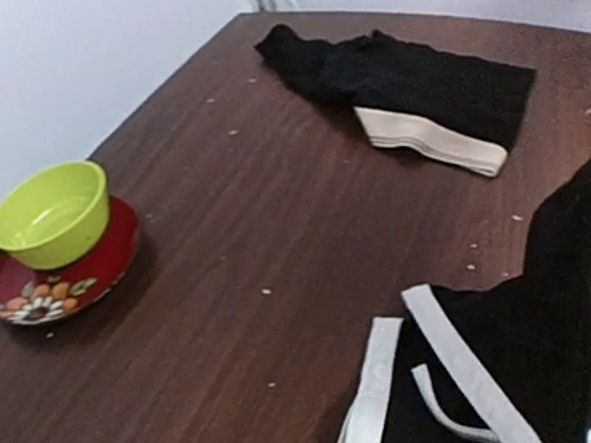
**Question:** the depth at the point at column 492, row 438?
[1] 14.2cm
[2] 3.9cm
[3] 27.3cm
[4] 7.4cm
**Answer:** 3

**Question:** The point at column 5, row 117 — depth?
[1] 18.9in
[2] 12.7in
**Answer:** 1

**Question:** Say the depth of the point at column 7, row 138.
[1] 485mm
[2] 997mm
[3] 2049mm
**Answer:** 1

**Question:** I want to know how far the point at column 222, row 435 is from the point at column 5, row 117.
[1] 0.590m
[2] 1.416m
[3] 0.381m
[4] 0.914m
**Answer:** 3

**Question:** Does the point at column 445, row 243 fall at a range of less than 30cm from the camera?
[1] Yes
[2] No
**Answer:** 2

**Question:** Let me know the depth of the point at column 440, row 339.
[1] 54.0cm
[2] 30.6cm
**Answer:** 2

